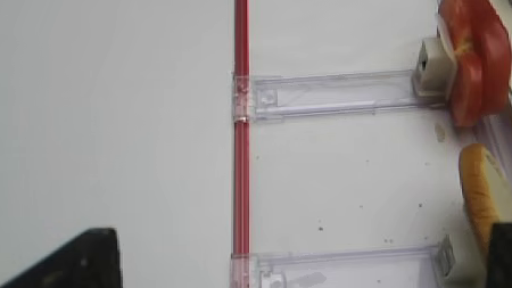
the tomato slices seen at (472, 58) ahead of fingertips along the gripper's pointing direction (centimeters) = 23.5
